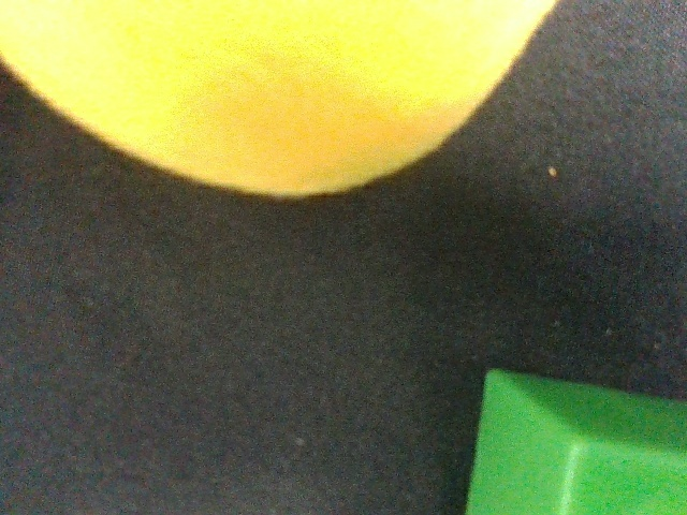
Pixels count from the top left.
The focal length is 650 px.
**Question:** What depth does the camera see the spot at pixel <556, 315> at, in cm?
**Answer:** Approximately 9.6 cm.

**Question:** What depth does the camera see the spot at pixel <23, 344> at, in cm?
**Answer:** Roughly 9.8 cm.

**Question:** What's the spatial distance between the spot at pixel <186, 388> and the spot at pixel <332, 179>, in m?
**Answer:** It's about 0.048 m.

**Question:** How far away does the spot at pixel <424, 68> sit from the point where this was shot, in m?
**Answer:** It's roughly 0.053 m from the lens.

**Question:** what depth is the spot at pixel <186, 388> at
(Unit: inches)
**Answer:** 3.8 in or so.

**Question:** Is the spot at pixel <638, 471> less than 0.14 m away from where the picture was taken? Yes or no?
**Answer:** Yes.

